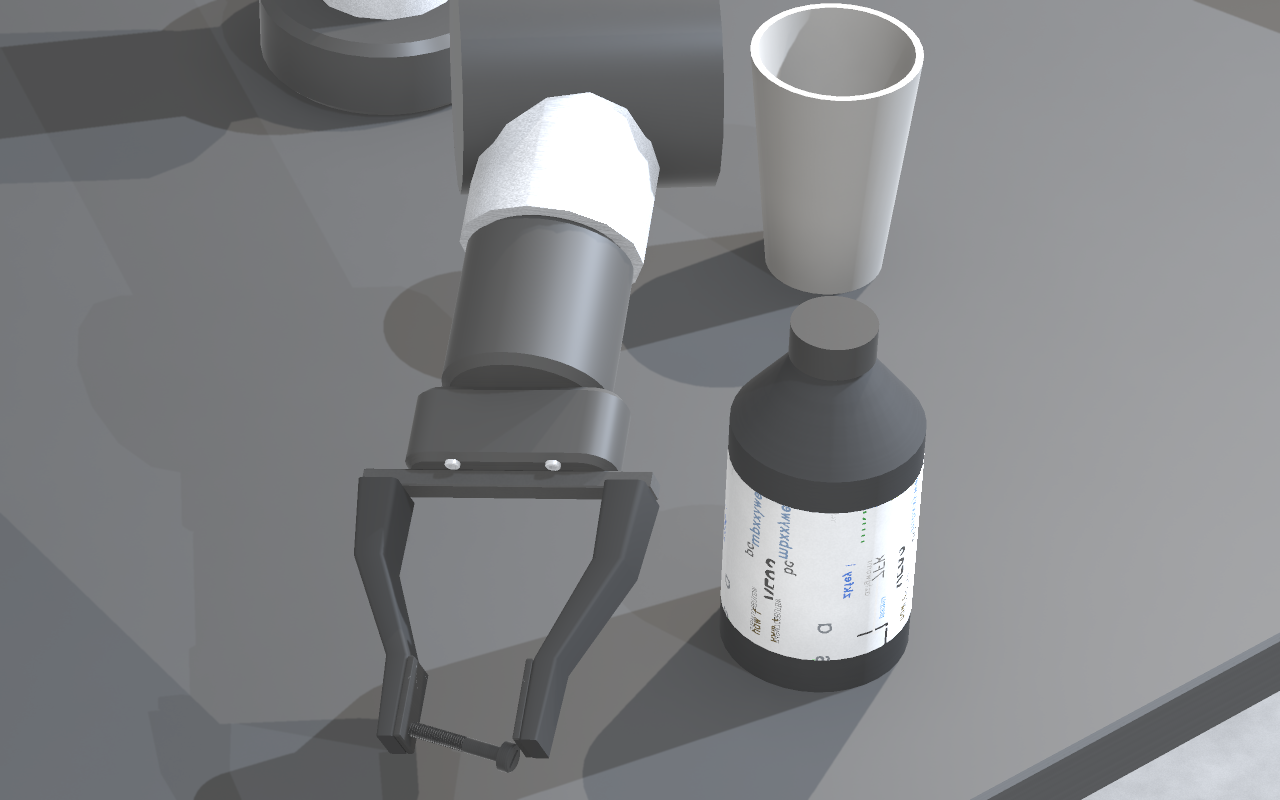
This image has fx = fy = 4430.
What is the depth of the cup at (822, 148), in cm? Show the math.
Actual size ≈ 5.7 cm
Endpoints: (758, 153), (906, 143)
Size in the image = sqrt((906 - 758)^2 + (153 - 143)^2) = 148 px
Depth = focal length * actual size / size in the image = 4430 * 5.7 / 148 = 170.6 cm
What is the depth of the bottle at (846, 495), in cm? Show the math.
Actual size ≈ 6.6 cm
Endpoints: (726, 486), (919, 501)
Size in the image = sqrt((919 - 726)^2 + (501 - 486)^2) = 194 px
Depth = focal length * actual size / size in the image = 4430 * 6.6 / 194 = 150.7 cm
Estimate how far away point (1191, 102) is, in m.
1.840
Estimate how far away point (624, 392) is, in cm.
167.8
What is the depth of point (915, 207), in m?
1.777
